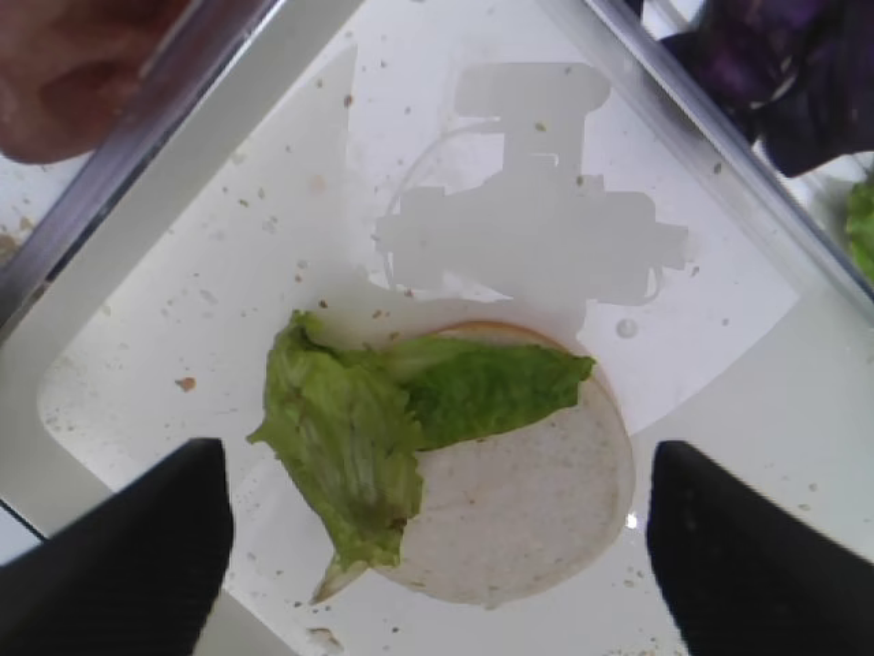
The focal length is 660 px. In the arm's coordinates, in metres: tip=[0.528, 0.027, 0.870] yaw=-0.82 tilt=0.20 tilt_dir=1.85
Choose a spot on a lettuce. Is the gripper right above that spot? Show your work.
Lettuce: at (350, 416)
Spot straight below the gripper: (482, 353)
Offset right in the image ≈ -0.033 m
Offset up in the image ≈ -0.012 m
Image right, in the arm's axes = (cos(yaw), sin(yaw)) = (cos(-0.82), sin(-0.82)) = (0.682, -0.731)
Image up, in the arm's axes = (-sin(yaw), cos(yaw)) = (0.731, 0.682)
Move = offset right * image right + offset up * image up = -0.033 * (0.682, -0.731) + (-0.012) * (0.731, 0.682) = (-0.031, 0.016) m
Target = tip + move = (0.528, 0.027) + (-0.031, 0.016) = (0.497, 0.043) m
Length of the move = sqrt((-0.031)^2 + 0.016^2) = 0.035 m
Lined up (within 0.02 m)? 0.035 >= 0.02, so no
